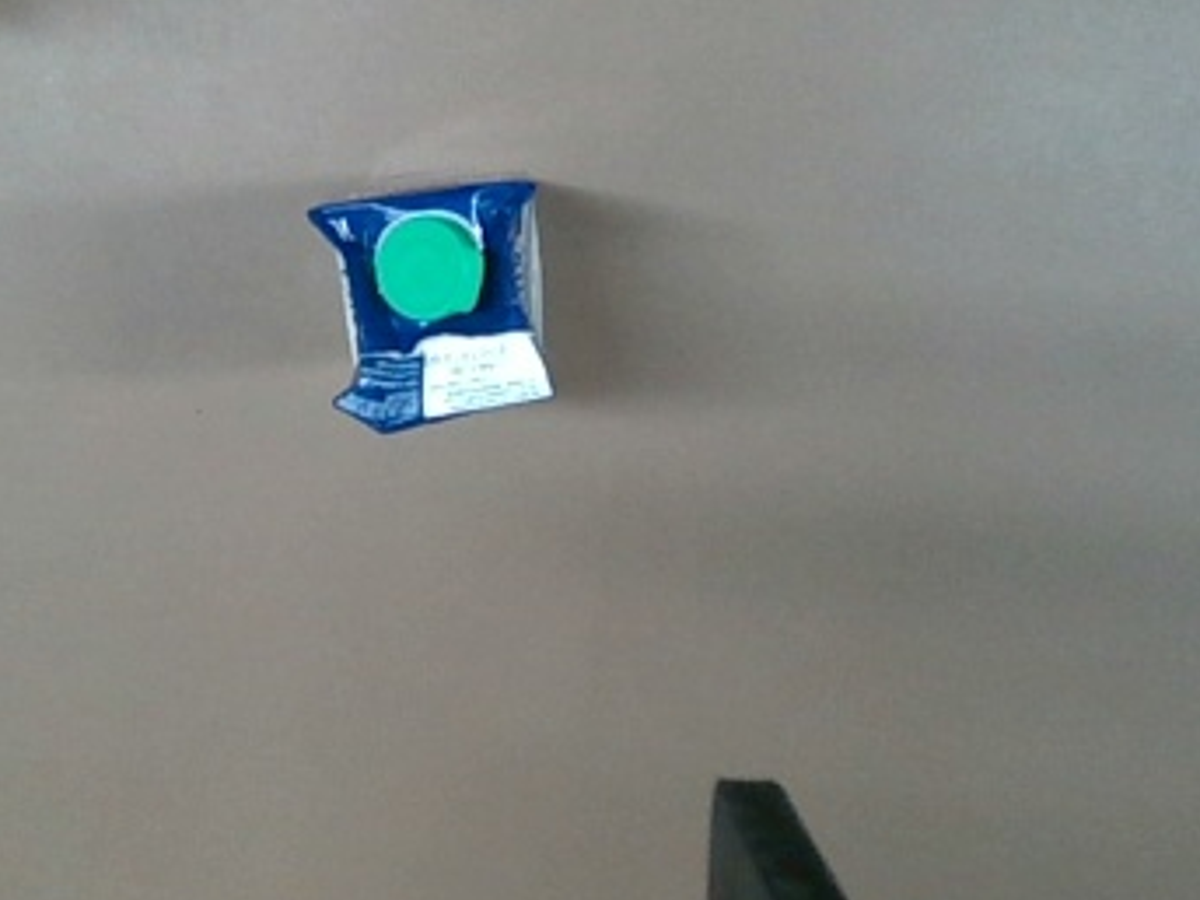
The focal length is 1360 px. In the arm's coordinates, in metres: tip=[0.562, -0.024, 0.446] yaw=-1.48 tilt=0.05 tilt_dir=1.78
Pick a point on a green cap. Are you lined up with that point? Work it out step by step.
Green cap: pixel (432, 253)
Spot straight below the gripper: (431, 383)
Offset right in the picture ~ 0.007 m
Offset up in the picture ~ 0.065 m
Picture right, in the arm's axes = (cos(yaw), sin(yaw)) = (cos(-1.48), sin(-1.48)) = (0.091, -0.996)
Picture up, in the arm's axes = (-sin(yaw), cos(yaw)) = (0.996, 0.091)
Move = offset right * picture right + offset up * picture up = 0.007 * (0.091, -0.996) + 0.065 * (0.996, 0.091) = (0.065, -0.001) m
New position = tip + move = (0.562, -0.024) + (0.065, -0.001) = (0.627, -0.025) m
Distance to move = sqrt(0.065**2 + (-0.001)**2) = 0.065 m
Lined up (within 0.02 m)? 0.065 >= 0.02, so no
